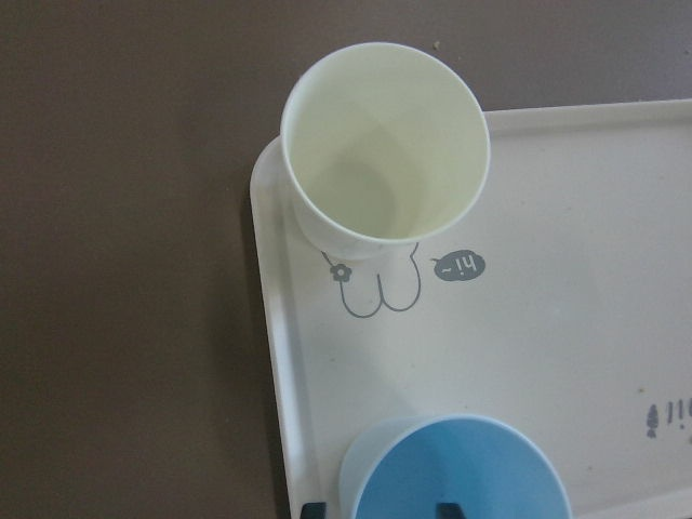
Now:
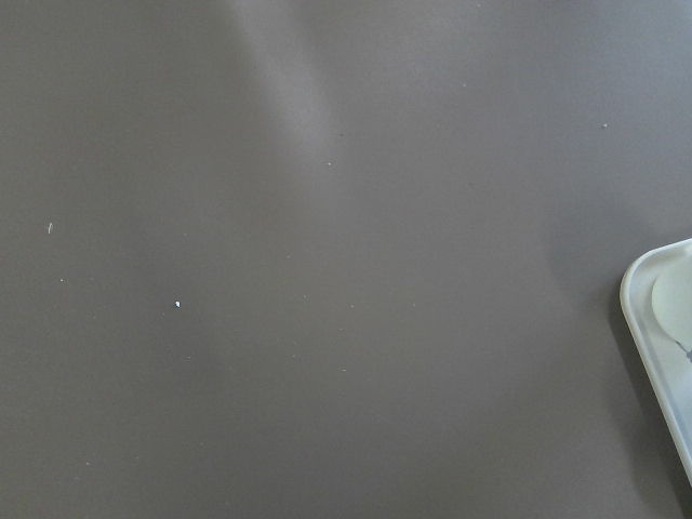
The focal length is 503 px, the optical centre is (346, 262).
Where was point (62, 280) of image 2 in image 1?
out of view
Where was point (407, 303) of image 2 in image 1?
out of view
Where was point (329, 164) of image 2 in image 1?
out of view
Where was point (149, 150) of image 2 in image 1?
out of view
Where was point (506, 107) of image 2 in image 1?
out of view
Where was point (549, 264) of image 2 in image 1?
[179, 125]
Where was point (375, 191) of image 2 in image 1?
out of view
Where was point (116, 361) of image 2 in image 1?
out of view
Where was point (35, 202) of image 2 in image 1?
out of view
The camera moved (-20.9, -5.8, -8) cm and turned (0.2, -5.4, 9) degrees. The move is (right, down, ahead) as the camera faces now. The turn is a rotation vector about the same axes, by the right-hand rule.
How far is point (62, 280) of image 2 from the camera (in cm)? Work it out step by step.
Same point in image 1: out of view, so can't triangulate
Depth by eye ~ 32.6 cm
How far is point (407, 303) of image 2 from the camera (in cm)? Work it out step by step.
Same point in image 1: out of view, so can't triangulate
Depth by eye ~ 33.3 cm
